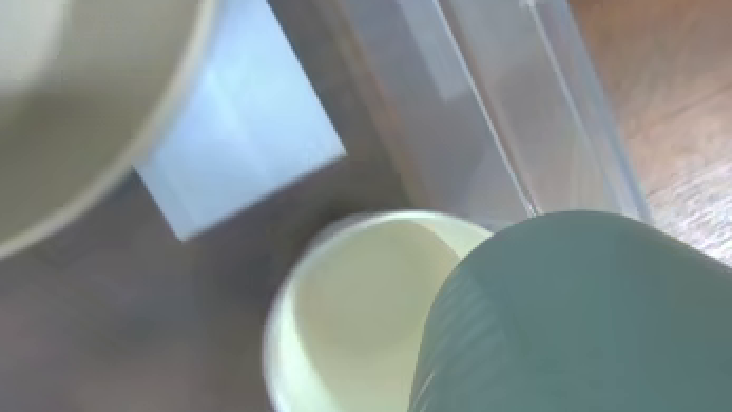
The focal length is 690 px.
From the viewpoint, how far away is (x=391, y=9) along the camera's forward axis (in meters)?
0.263

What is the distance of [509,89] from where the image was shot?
27.3 cm

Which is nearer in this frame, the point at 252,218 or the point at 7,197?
the point at 7,197

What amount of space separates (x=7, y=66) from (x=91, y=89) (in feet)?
0.123

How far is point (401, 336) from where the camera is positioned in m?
0.273

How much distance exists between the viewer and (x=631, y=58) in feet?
0.915

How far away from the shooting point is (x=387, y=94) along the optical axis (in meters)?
0.266

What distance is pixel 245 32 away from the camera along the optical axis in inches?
9.96

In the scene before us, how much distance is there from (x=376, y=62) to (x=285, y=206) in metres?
0.065

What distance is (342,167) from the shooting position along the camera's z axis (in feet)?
0.876

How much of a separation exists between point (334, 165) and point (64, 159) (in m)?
0.098

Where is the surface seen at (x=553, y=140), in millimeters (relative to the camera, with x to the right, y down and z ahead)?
(77, -26, 278)

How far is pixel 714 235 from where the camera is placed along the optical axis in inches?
11.57

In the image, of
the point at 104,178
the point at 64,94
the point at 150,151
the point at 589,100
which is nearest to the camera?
the point at 104,178

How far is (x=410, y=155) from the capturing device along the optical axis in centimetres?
27.1

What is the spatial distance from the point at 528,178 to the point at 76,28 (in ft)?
0.564

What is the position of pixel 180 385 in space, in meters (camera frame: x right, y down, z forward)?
(-0.072, 0.070, 0.268)

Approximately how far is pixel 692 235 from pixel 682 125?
0.158ft

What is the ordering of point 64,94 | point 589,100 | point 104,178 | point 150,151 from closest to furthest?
1. point 104,178
2. point 64,94
3. point 150,151
4. point 589,100

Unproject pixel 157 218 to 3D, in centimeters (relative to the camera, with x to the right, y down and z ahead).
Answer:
(-7.7, 0.5, 25.9)

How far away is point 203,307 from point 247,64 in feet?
0.304

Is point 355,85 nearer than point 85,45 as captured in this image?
No

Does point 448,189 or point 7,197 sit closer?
point 7,197
